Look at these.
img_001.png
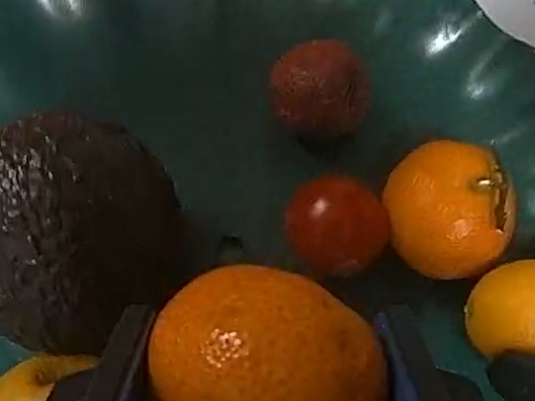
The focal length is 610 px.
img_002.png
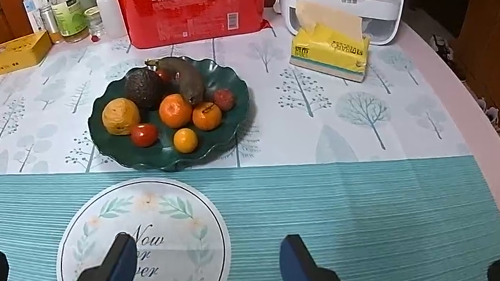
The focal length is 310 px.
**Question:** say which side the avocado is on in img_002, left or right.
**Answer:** left

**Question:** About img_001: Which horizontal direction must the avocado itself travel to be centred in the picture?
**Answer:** right

